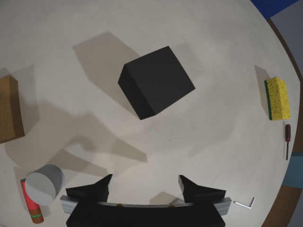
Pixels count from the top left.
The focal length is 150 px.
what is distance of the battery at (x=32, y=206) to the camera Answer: 9.7 centimeters
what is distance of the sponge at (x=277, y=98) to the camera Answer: 23.2 centimeters
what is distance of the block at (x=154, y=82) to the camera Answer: 12.0 centimeters
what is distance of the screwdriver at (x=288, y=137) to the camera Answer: 26.7 centimeters
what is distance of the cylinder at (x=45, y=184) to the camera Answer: 9.0 centimeters
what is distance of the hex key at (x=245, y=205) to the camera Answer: 19.9 centimeters
